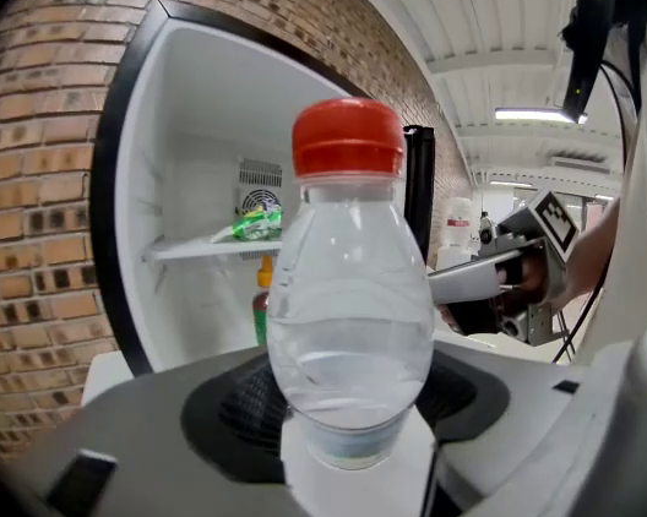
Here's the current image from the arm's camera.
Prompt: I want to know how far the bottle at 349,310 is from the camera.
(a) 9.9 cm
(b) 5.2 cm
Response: b

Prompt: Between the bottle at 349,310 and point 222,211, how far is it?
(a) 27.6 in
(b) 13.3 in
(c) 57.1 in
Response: b

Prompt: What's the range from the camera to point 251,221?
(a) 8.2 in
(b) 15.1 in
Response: a

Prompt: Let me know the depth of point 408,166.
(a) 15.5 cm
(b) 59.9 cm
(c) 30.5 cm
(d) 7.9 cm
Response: c

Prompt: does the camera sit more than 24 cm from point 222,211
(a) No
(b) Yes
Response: b

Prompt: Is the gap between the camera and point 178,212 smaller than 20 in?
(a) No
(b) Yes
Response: b

